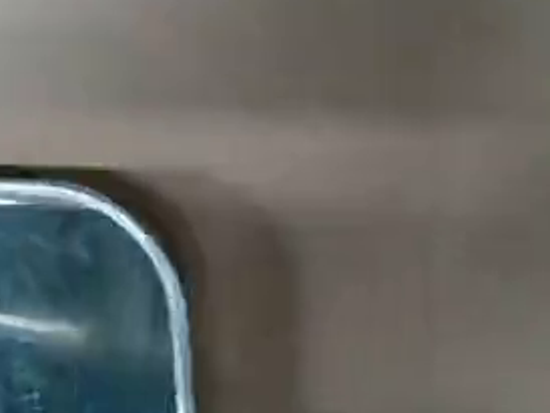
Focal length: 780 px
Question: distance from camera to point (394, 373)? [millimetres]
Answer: ~173 millimetres

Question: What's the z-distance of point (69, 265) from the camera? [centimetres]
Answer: ~19.0 centimetres

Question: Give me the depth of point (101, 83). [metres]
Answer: ~0.174 metres

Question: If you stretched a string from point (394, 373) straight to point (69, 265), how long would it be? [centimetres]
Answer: ~8.2 centimetres

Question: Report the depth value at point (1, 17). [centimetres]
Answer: ~17.7 centimetres

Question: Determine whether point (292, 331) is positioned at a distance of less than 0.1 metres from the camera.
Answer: No

